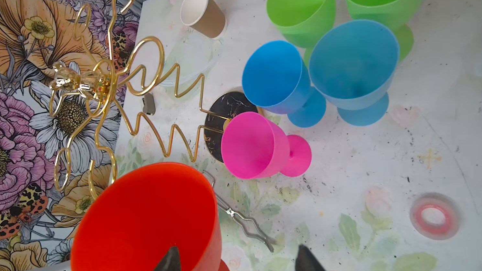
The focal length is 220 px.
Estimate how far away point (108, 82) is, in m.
0.250
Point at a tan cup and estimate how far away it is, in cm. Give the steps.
Pixel: (203, 17)
Endpoints: (183, 0), (226, 22)
Apparent size = √((226 - 183)² + (22 - 0)²) = 48 px
Actual size ≈ 11.1 cm
Distance = focal length × actual size / apparent size = 220 × 11.1 / 48 = 50.9 cm
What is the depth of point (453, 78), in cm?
30.5
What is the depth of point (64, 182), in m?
0.672
